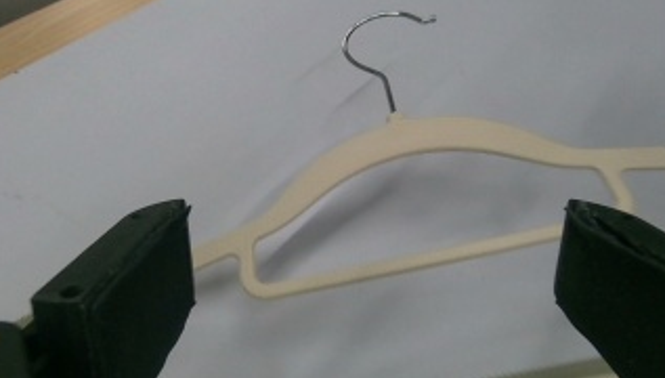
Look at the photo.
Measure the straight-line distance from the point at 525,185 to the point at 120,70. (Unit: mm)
Best guess: 254 mm.
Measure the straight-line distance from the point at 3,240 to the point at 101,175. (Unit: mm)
Best guess: 54 mm.
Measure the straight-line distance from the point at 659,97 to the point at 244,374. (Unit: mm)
Best guess: 287 mm.
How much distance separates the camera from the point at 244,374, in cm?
Close to 17.8 cm.
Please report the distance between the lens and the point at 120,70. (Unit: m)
Somewhere near 0.292 m.
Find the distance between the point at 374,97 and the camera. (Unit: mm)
The depth is 278 mm.
